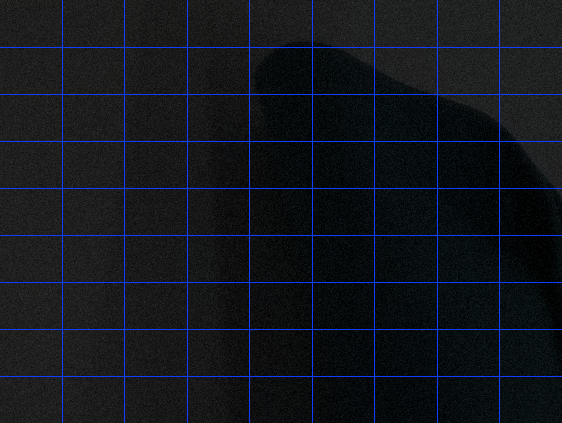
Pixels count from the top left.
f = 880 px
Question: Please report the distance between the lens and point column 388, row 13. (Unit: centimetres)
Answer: 31.5 cm

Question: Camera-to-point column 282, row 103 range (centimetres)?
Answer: 24.3 cm

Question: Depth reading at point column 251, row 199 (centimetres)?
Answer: 24.5 cm

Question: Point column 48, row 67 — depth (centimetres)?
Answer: 21.2 cm

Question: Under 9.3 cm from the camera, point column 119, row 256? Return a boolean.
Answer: false

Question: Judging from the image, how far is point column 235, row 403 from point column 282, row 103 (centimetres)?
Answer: 8.2 cm

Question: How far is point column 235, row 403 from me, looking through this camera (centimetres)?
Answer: 22.2 cm

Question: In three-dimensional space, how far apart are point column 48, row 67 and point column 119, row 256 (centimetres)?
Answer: 4.8 cm

